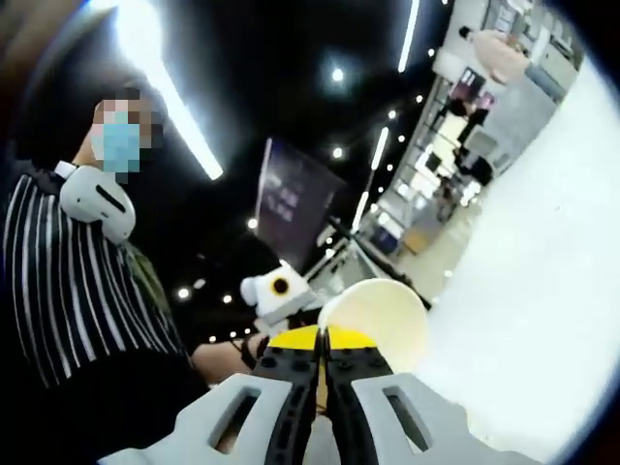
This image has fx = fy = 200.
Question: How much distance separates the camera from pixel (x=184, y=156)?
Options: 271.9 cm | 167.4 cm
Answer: 167.4 cm

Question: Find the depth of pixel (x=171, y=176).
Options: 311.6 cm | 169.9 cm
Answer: 169.9 cm

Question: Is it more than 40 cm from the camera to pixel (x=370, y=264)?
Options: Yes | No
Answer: Yes

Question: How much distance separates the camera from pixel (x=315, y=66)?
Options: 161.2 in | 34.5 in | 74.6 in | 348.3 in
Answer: 74.6 in

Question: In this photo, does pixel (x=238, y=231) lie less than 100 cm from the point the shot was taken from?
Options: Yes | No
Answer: No

